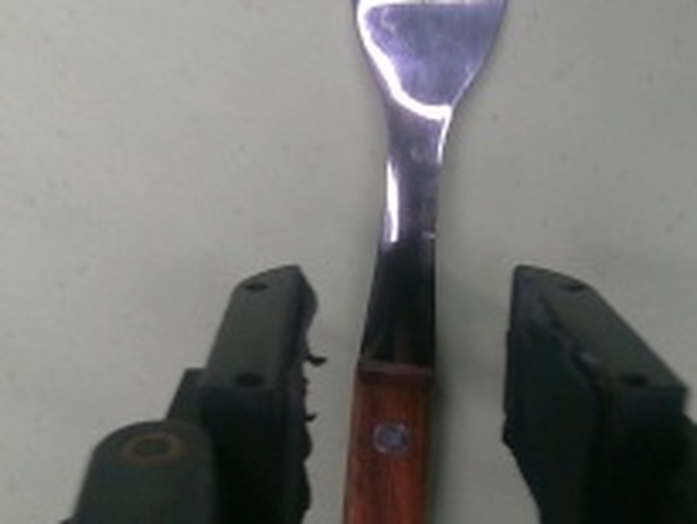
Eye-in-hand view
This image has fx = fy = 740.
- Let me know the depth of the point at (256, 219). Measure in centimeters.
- I'd say 12.8 cm.
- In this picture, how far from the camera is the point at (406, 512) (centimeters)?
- Around 12.7 cm.
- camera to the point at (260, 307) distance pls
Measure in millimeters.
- It's about 89 mm away.
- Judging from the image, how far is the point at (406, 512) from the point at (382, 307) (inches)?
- Straight line: 1.4 in.
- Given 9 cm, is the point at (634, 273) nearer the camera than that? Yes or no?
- No.
